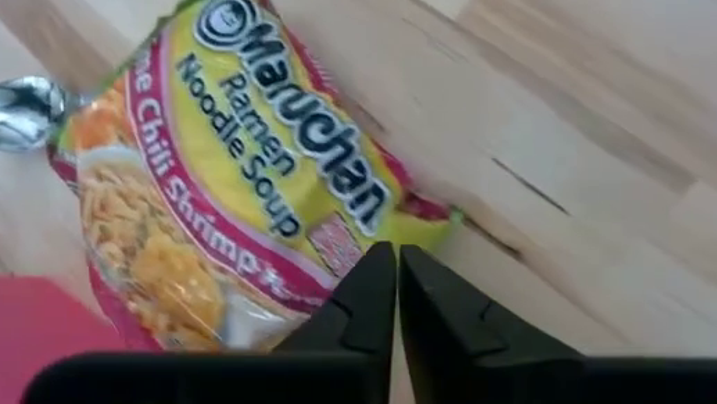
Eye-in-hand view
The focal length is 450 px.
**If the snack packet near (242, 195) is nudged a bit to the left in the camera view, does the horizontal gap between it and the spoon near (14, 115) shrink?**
Yes.

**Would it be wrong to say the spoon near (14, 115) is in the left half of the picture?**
No.

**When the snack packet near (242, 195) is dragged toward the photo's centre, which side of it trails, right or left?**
Left.

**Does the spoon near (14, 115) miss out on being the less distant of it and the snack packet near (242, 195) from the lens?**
Yes.

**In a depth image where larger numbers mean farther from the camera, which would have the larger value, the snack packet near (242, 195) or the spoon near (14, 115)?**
The spoon.

